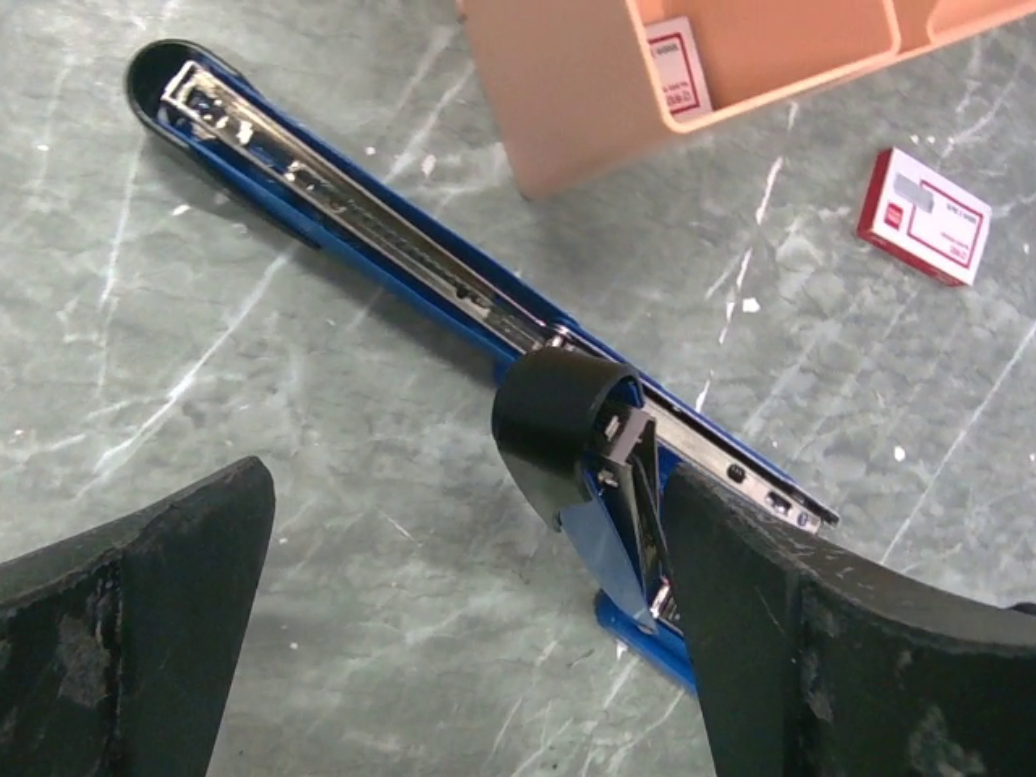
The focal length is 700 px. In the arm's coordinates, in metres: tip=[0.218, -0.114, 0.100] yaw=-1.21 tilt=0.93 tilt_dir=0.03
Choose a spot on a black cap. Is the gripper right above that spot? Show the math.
Black cap: pixel (562, 428)
Spot straight below the gripper: (365, 436)
Error right in the image ≈ 0.026 m
Error up in the image ≈ 0.009 m
Image right, in the arm's axes = (cos(yaw), sin(yaw)) = (cos(-1.21), sin(-1.21)) = (0.353, -0.936)
Image up, in the arm's axes = (-sin(yaw), cos(yaw)) = (0.936, 0.353)
Move = error right * image right + error up * image up = 0.026 * (0.353, -0.936) + 0.009 * (0.936, 0.353) = (0.018, -0.021) m
New position = tip + move = (0.218, -0.114) + (0.018, -0.021) = (0.236, -0.135) m
Length of the move = sqrt(0.018^2 + (-0.021)^2) = 0.028 m
Lined up (within 0.02 m)? 0.028 >= 0.02, so no
